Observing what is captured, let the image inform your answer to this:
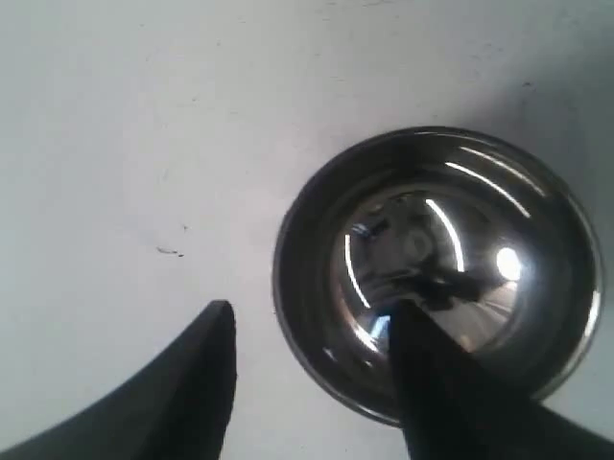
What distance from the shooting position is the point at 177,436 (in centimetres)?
7.5

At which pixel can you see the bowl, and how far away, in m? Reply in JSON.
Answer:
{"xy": [451, 221], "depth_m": 0.186}

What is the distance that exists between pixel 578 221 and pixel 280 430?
18.3cm

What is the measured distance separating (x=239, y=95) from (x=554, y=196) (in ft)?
0.465

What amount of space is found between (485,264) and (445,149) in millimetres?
51

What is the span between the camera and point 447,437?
8.0cm

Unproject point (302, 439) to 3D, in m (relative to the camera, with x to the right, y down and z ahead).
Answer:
(-0.002, 0.125, 0.257)

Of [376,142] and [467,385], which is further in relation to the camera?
[376,142]

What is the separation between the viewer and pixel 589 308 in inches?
6.77

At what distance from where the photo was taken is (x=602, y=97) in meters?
0.208

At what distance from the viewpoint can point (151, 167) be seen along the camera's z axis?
0.780 feet

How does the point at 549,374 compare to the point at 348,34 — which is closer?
the point at 549,374

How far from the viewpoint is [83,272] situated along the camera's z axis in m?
0.253

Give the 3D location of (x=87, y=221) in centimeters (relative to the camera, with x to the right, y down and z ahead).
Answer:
(-11.3, 0.7, 24.7)

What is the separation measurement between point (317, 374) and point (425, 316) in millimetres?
92

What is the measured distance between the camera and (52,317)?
0.260 m

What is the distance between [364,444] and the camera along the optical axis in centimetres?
25.3
